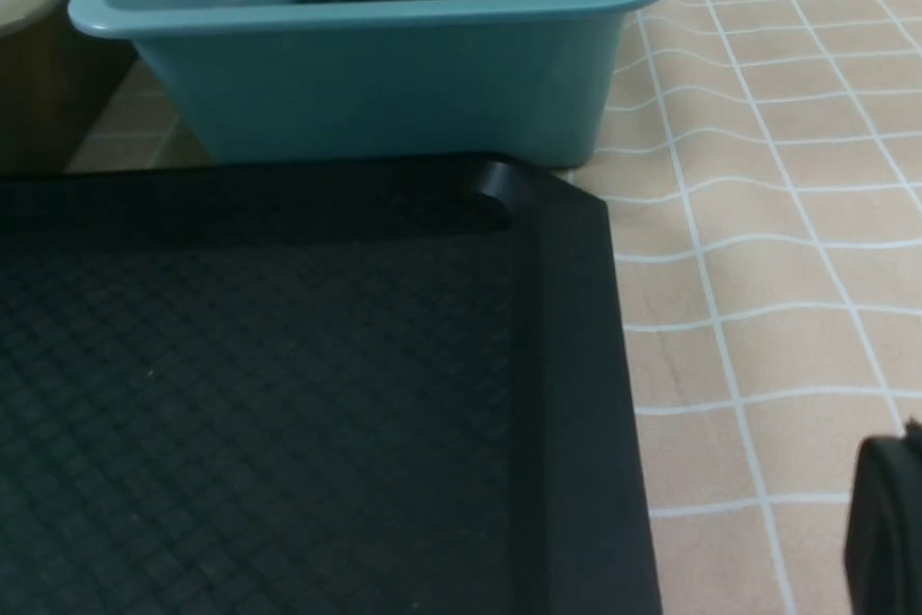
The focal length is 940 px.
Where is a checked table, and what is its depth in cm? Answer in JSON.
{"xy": [889, 230], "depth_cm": 36.0}
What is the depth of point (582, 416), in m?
0.26
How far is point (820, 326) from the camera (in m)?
0.32
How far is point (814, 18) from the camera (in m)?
0.50
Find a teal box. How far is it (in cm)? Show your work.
Location: (378, 84)
Edges: (71, 17), (623, 17)
Apparent size = 623 - 71 = 552 px
Actual size ≈ 20.1 cm
Distance from the camera = focal length * actual size / apparent size = 940 * 20.1 / 552 = 34.2 cm
